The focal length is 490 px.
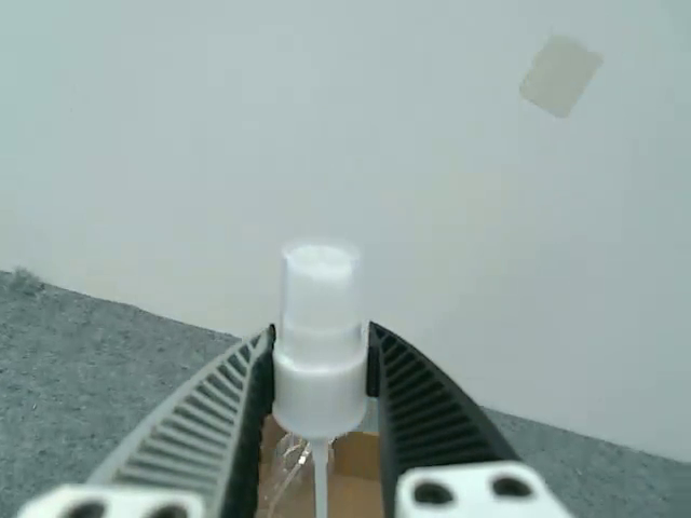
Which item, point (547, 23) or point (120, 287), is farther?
point (120, 287)

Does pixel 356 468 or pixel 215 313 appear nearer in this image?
pixel 356 468

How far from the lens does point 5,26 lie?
0.42 metres

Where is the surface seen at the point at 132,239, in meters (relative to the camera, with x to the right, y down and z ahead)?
(-0.228, -0.026, 0.523)

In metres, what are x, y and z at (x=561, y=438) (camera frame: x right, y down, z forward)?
(0.240, 0.193, 0.538)

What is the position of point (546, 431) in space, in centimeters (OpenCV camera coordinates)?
(22.4, 18.6, 54.0)

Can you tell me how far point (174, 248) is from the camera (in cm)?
52.8

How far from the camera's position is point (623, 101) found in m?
0.42

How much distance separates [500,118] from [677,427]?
0.48 m

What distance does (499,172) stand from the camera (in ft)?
1.52

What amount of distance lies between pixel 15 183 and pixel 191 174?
180 mm

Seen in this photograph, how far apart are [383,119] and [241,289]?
0.810 ft

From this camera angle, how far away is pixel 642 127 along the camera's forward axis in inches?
17.01

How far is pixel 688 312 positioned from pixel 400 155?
35.7 centimetres

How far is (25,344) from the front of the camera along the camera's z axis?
0.38m

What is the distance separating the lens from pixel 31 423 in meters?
0.33

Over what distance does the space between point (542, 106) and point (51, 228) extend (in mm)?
502

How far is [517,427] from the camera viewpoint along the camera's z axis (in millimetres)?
530

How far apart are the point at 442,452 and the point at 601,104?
1.419 feet

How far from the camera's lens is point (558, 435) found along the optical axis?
541mm
